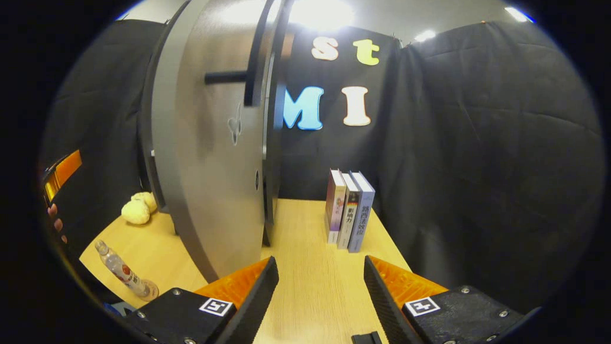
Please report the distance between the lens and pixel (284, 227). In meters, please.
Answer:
0.596
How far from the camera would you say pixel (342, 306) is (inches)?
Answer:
12.4
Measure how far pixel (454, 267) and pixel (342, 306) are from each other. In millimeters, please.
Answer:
624
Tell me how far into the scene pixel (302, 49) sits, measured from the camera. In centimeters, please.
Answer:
90.3
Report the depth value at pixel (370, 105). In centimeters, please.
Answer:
94.3
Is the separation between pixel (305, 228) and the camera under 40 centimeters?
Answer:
no
